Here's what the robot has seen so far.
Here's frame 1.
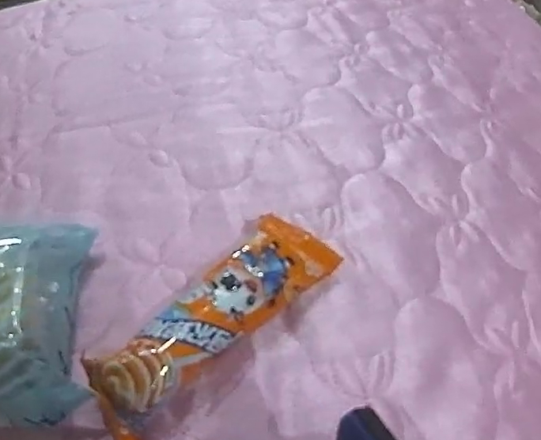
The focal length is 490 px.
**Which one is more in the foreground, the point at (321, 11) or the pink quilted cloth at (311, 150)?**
pink quilted cloth at (311, 150)

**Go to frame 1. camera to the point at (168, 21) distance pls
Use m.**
0.327

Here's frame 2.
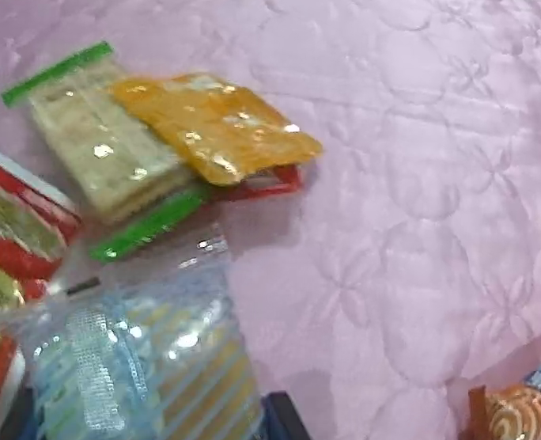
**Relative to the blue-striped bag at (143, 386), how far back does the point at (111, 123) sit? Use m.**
0.111

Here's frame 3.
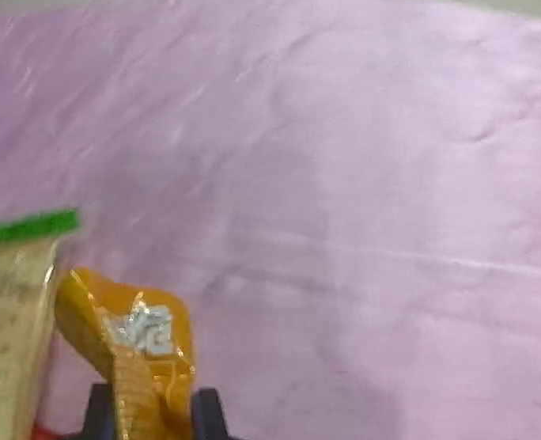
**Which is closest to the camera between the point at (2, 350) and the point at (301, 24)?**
point at (2, 350)

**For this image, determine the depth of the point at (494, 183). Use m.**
0.189

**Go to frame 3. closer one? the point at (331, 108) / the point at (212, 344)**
point at (212, 344)

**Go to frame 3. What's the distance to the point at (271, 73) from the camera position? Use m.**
0.238

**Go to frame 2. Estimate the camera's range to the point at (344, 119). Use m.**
0.231

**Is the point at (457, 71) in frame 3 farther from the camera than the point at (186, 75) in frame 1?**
No.

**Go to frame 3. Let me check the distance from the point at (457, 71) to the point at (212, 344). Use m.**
0.181

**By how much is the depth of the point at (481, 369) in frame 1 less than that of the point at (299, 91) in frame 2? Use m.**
0.064

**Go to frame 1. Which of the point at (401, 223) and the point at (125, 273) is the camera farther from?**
point at (401, 223)

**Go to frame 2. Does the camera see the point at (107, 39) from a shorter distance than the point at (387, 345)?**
No.

